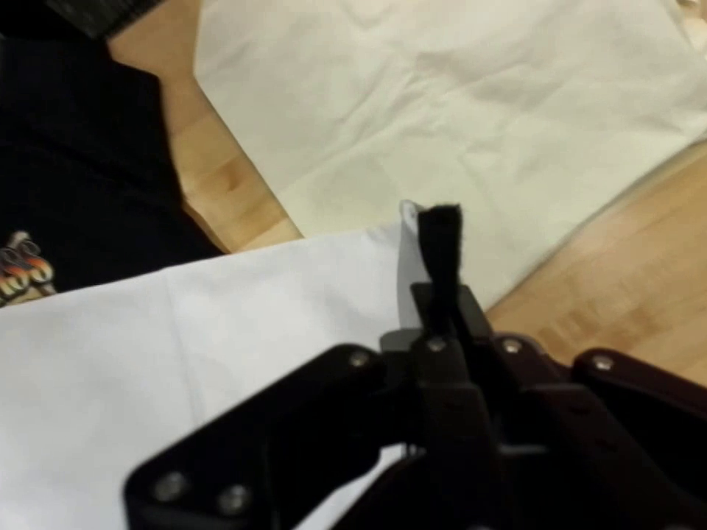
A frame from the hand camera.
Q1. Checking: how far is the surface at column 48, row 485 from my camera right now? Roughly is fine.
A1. ~53 cm

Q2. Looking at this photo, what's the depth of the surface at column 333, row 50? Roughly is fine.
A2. ~51 cm

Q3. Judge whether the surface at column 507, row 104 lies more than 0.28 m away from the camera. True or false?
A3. true

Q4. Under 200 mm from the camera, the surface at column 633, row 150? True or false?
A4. false

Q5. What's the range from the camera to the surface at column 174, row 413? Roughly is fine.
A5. ~52 cm

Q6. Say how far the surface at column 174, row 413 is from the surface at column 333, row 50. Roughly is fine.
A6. ~38 cm

